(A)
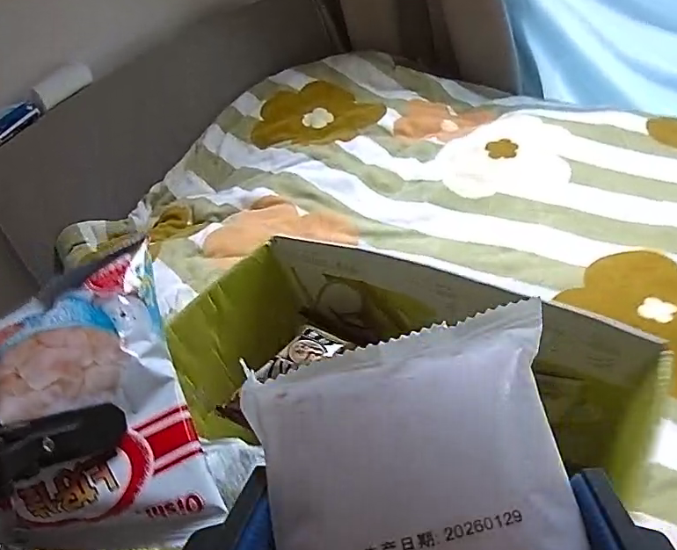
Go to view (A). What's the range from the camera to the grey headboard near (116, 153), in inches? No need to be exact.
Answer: About 47 inches.
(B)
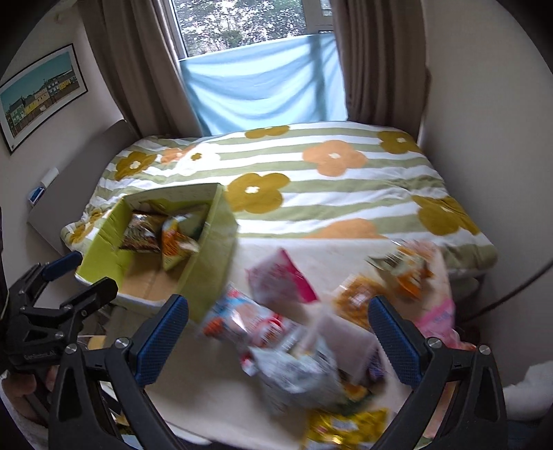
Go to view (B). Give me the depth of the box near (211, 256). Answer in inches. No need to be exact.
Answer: Somewhere near 12 inches.
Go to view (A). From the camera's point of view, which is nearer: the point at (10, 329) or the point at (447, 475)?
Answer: That's the point at (447, 475).
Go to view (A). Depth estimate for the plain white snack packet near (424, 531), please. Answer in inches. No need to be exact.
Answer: Looks like 3 inches.
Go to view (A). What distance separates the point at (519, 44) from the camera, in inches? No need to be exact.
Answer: That's 52 inches.
